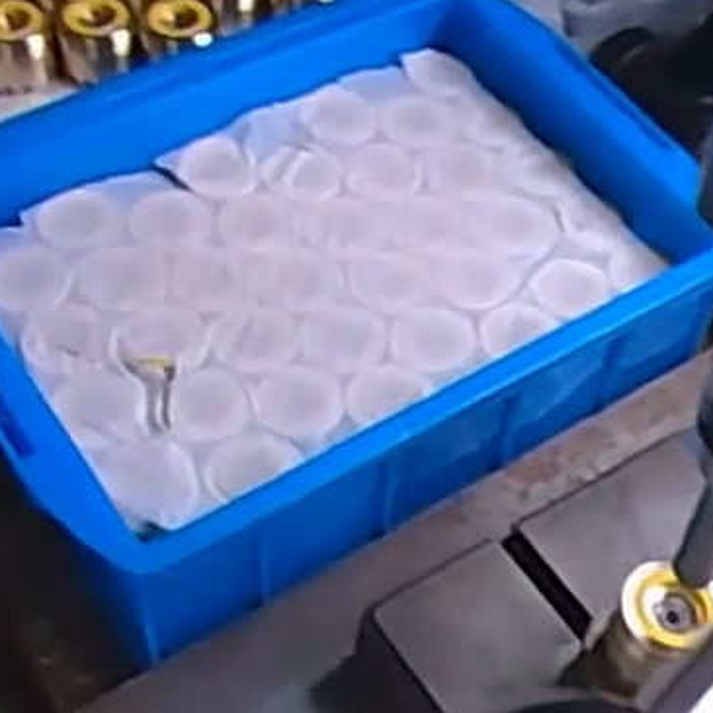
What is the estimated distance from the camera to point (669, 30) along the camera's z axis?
2.698 feet

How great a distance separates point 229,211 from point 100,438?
0.149 m

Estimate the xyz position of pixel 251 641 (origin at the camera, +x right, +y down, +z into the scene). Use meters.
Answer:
(-0.046, 0.126, 0.607)

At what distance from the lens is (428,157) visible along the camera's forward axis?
72.4 centimetres

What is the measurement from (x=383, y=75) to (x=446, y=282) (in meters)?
0.151

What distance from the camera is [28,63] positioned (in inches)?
28.13

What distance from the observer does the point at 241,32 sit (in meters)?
0.726

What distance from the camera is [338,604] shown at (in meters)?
0.625

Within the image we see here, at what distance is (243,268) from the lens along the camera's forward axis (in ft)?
2.169

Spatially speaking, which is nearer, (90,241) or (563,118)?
(90,241)

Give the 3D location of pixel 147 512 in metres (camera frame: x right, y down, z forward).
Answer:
(-0.086, 0.064, 0.568)

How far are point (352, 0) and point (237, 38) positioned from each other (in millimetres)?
67

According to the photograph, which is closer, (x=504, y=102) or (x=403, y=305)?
(x=403, y=305)

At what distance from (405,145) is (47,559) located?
28.5cm

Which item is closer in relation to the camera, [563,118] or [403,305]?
[403,305]

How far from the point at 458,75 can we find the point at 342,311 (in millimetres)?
184

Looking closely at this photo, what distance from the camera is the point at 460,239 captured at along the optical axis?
68.9 centimetres

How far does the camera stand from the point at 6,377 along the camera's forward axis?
575 mm

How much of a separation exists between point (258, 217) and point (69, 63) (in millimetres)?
129

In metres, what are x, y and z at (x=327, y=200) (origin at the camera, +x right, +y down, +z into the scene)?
(-0.014, -0.079, 0.701)

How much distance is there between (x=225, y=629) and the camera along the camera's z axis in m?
0.613
